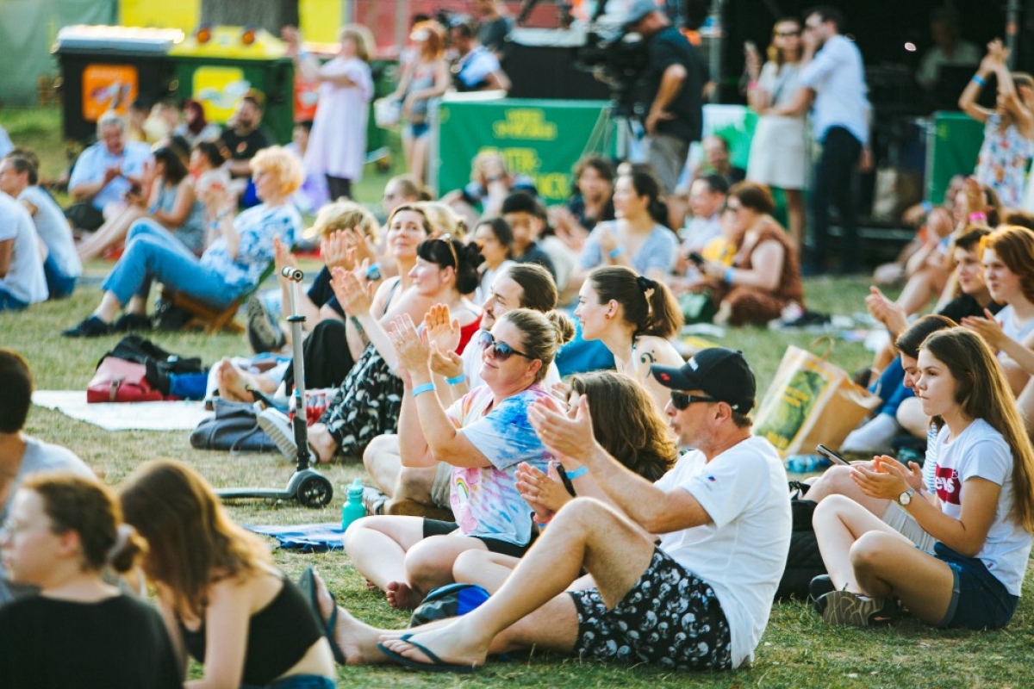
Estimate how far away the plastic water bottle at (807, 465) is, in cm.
1418.0
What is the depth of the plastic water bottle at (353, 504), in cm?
1160.2
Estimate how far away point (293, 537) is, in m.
11.109
